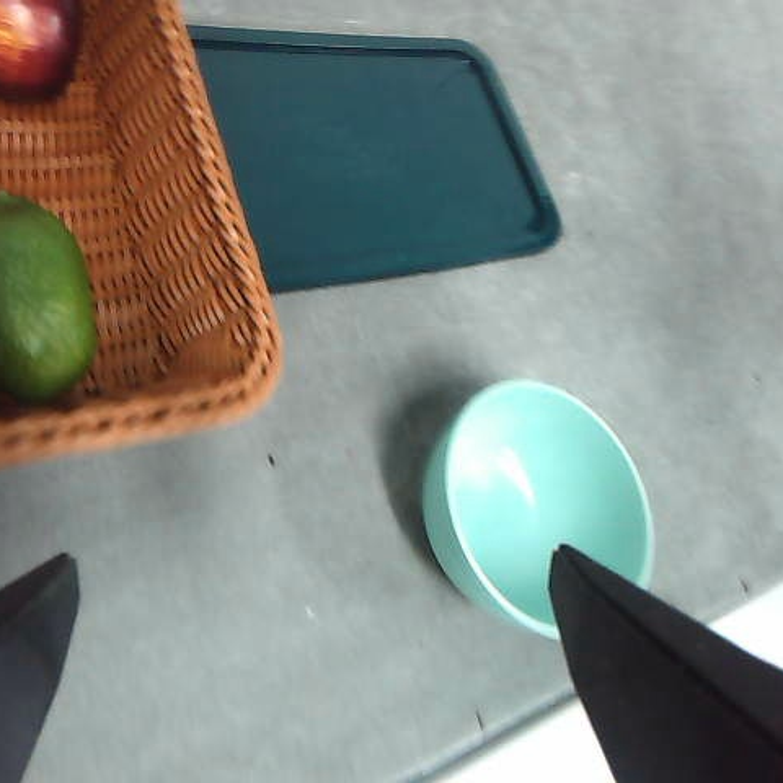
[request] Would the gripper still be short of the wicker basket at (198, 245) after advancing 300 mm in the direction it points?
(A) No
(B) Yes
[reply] A
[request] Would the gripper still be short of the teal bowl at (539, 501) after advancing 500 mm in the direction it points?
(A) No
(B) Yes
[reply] A
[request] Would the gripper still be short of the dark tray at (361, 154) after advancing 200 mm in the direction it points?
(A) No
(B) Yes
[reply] B
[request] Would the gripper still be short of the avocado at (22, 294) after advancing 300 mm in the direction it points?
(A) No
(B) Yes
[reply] A
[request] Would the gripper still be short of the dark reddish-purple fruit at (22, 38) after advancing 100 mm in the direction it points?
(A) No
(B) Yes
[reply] B
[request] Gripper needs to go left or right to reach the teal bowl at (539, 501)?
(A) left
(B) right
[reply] B
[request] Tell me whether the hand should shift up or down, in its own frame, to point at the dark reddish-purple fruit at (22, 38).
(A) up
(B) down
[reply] A
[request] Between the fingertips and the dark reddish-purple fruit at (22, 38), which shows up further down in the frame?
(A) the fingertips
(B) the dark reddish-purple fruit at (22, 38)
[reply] A
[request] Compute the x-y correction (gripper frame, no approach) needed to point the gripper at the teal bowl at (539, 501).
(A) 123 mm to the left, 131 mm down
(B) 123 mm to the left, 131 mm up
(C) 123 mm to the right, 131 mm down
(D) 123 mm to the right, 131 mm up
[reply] C
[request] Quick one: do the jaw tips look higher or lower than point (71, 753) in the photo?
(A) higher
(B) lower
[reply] A
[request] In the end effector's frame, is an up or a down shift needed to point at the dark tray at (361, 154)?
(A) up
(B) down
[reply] A
